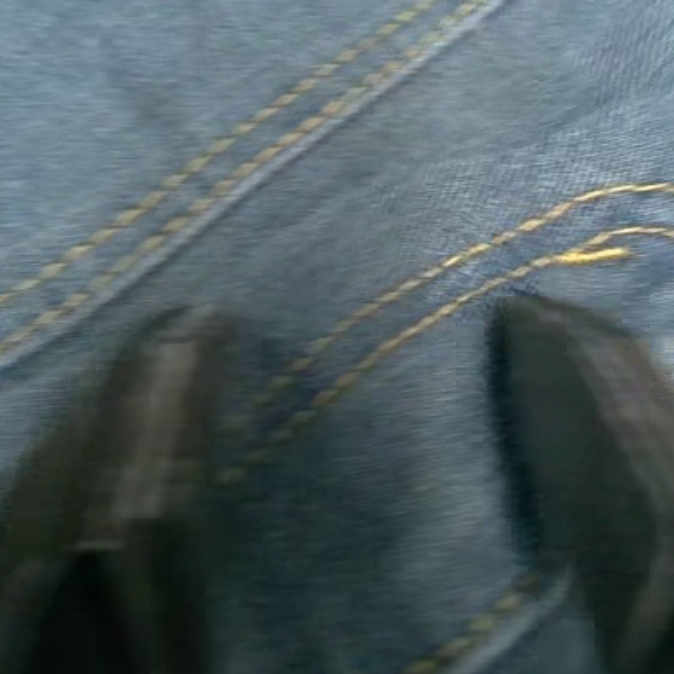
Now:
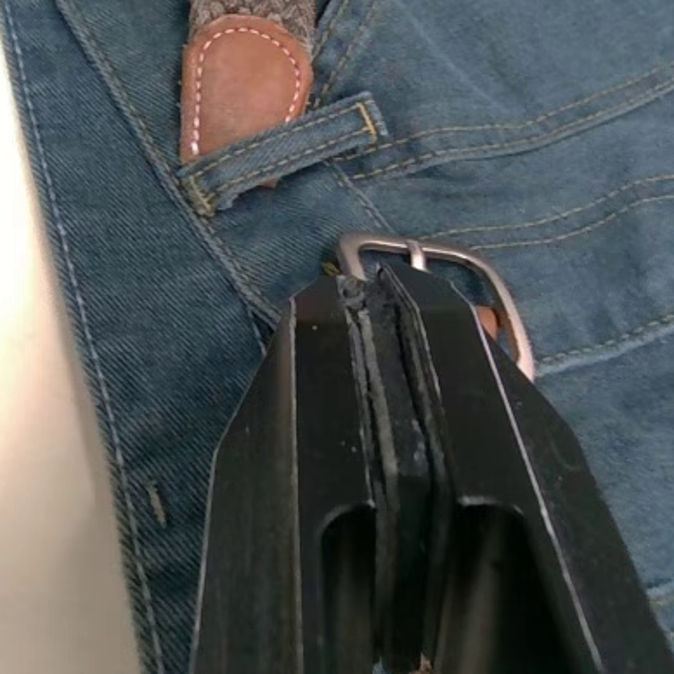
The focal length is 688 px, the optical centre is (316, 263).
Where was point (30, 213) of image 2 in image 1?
out of view
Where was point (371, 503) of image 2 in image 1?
on the gripper
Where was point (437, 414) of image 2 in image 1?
on the gripper
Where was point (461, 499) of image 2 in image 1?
on the gripper
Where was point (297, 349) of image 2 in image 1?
on the gripper
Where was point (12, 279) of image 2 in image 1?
out of view
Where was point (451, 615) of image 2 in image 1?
on the gripper
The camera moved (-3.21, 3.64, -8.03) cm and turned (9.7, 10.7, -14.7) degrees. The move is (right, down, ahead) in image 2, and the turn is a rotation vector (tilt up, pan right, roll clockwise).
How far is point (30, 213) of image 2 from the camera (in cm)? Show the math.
In image 1: out of view, so can't triangulate
Depth ≈ 13.9 cm
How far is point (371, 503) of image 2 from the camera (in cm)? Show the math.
In image 1: it moves with the camera, so can't triangulate
Depth ≈ 5.6 cm
